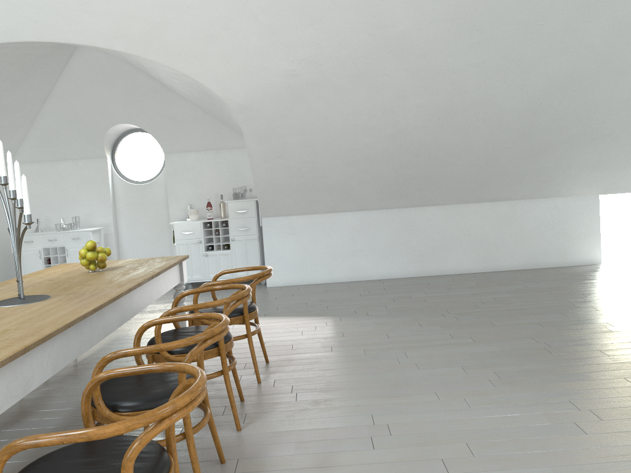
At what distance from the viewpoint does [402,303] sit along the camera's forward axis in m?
5.65

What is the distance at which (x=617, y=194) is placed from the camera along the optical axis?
1876 cm

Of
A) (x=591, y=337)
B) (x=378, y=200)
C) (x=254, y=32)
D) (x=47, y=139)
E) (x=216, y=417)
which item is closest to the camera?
(x=216, y=417)

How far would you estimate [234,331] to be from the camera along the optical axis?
16.4ft

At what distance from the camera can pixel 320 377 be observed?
11.9ft

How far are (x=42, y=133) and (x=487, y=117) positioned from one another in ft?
18.6

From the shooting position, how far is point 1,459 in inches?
53.2

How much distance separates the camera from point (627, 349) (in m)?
3.76

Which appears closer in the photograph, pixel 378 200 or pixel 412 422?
pixel 412 422

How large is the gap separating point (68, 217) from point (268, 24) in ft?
15.5

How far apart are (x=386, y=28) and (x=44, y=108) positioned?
184 inches

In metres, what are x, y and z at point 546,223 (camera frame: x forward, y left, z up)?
(7.09, -3.00, -0.05)

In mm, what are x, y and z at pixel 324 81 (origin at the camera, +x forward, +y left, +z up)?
(5164, -84, 1310)

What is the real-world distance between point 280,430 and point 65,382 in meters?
1.89

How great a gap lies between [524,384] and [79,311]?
251 cm

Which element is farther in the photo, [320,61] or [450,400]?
[320,61]

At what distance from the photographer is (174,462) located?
1771 millimetres

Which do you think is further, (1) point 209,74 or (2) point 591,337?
(1) point 209,74

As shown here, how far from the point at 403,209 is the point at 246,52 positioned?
315cm

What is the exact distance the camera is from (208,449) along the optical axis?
272 cm

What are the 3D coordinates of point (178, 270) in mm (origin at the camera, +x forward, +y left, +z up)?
(4117, 1033, -381)

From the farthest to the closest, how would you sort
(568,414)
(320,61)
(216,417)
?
(320,61), (216,417), (568,414)

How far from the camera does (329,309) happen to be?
560 cm
